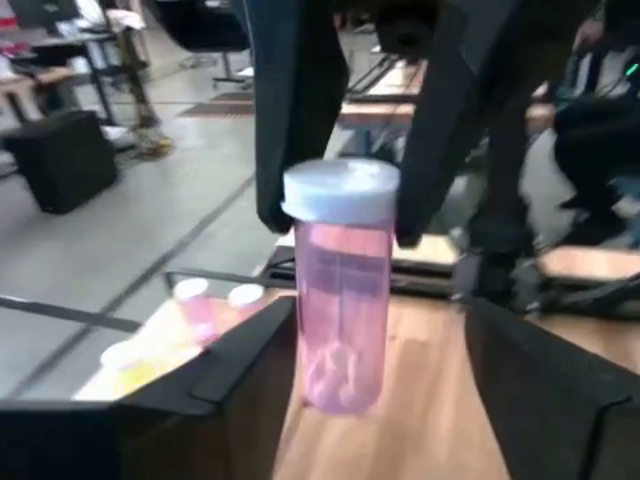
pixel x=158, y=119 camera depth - 481.4 centimetres
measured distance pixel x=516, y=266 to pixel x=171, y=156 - 383.4 centimetres
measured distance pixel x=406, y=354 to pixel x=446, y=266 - 18.8 centimetres
